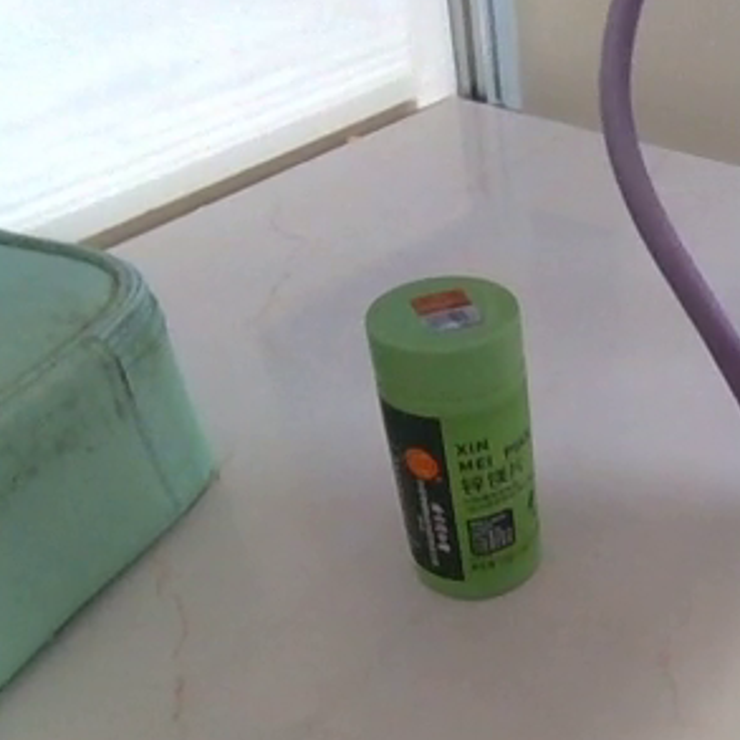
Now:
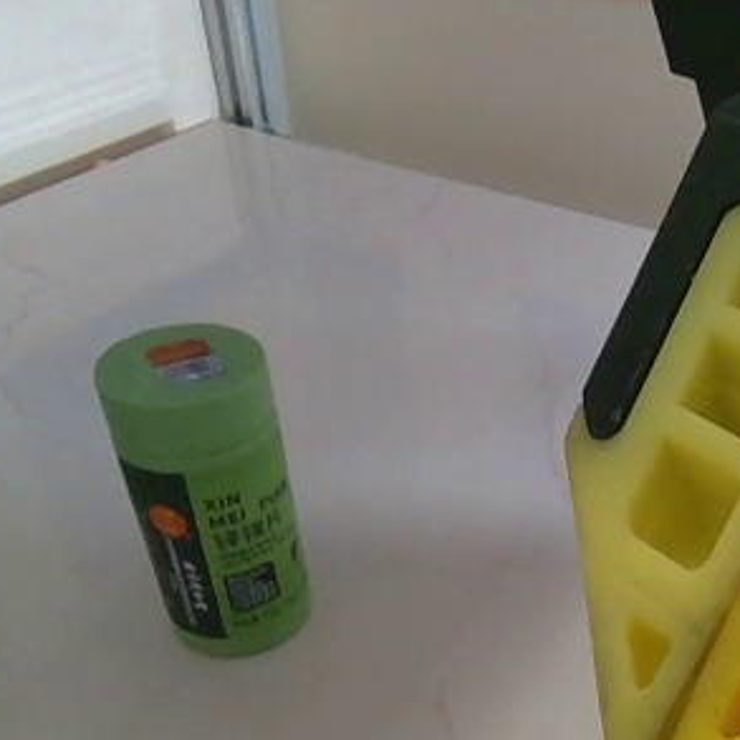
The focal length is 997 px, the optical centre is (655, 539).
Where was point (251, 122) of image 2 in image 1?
[485, 98]
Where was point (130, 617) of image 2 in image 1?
[376, 556]
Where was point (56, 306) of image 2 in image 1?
[314, 269]
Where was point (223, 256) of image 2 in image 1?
[461, 224]
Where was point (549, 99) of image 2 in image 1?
out of view
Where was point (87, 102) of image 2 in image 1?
[342, 81]
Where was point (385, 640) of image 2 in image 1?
[610, 592]
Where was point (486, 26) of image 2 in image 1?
out of view
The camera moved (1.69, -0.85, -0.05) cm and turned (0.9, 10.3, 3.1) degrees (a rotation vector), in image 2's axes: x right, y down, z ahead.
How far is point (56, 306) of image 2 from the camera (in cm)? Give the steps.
Match in image 1: (314, 269)
Lens distortion: too large to triangulate
Depth ≈ 52.2 cm
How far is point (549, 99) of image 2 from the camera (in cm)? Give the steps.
Match in image 1: out of view, so can't triangulate
Depth ≈ 72.2 cm
